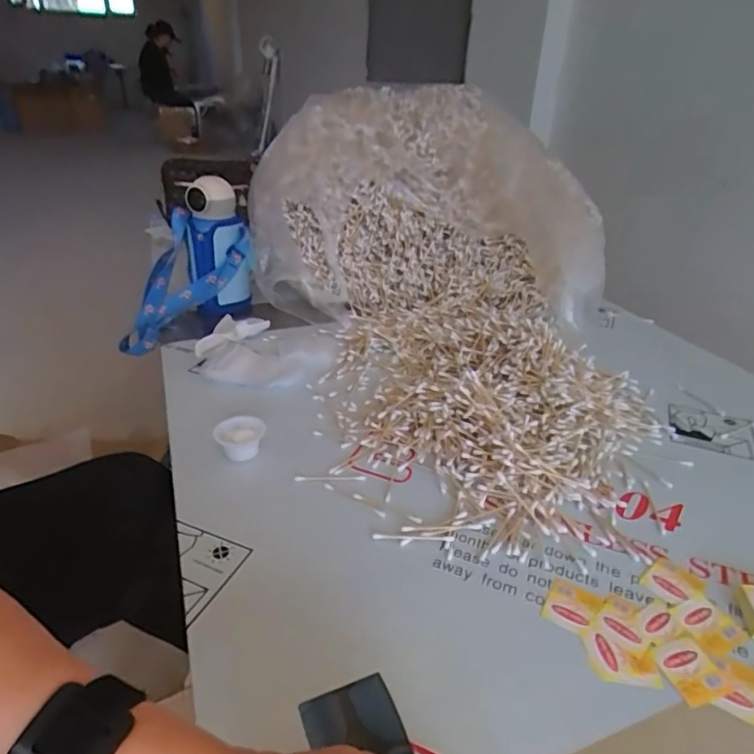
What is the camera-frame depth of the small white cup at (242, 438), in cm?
58.8
